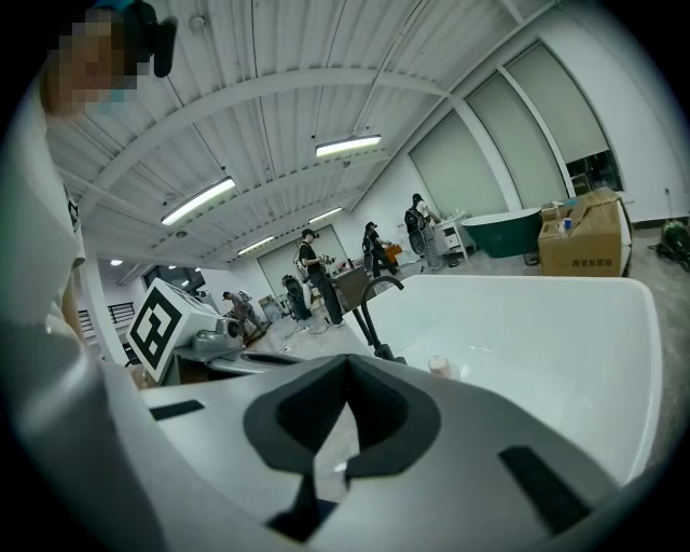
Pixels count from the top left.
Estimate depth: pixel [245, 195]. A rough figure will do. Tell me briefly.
Approximately 2.7 m.
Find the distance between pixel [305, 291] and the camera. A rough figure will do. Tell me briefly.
Somewhere near 2.9 m.
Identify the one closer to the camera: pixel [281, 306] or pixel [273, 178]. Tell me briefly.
Pixel [273, 178], by the look of it.
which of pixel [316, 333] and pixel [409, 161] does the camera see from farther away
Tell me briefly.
Pixel [409, 161] is more distant.
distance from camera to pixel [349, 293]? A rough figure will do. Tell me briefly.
That's 2.5 m.
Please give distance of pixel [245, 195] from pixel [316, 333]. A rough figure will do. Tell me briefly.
About 3.0 m.
